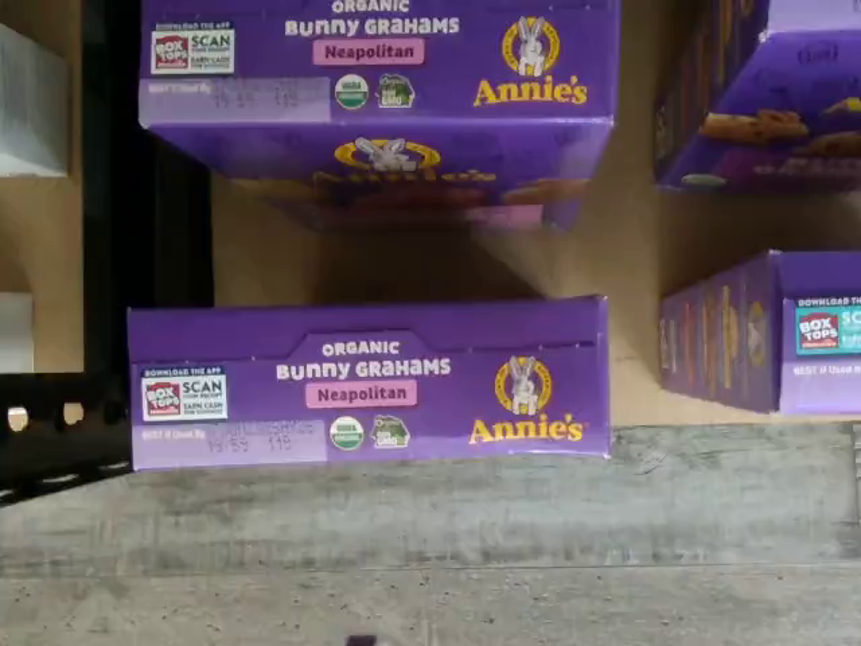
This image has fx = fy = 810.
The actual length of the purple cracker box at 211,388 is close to 13.4 centimeters.
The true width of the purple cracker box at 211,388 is 4.3 centimeters.
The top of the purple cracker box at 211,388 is 20.3 centimeters above the shelf.
